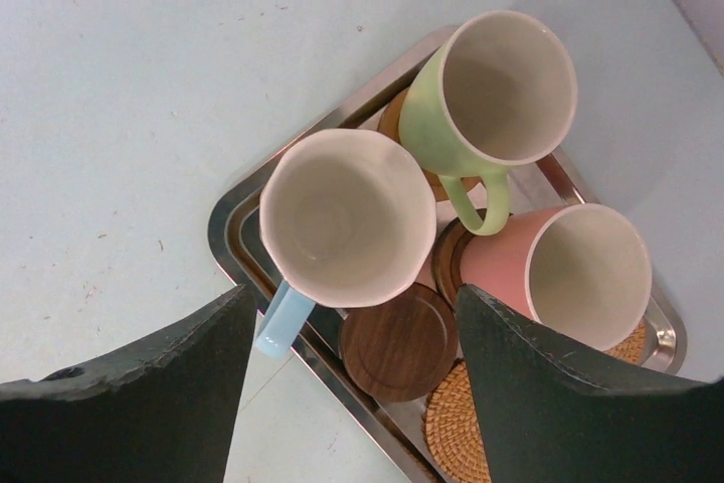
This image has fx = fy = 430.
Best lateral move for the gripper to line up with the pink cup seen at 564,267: right.
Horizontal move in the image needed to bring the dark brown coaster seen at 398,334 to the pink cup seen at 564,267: right.
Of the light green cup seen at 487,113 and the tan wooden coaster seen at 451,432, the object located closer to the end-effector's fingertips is the light green cup.
